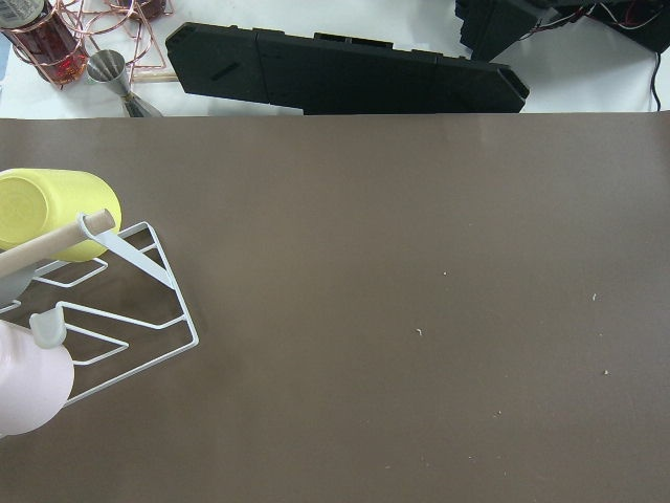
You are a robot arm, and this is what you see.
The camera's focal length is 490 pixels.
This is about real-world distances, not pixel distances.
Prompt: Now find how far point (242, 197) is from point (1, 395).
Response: 10.6 inches

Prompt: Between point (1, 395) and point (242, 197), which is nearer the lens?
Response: Point (1, 395)

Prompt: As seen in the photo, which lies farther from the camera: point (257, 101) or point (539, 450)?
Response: Point (257, 101)

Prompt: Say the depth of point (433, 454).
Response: 17.1 inches

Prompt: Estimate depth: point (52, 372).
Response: 13.6 inches

